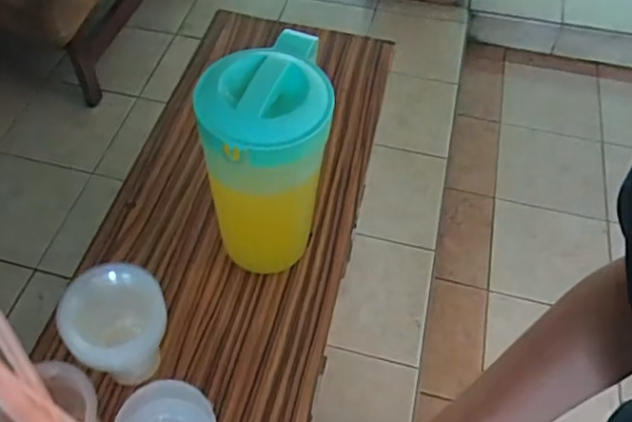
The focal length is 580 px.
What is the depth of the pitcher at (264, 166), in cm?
60.5
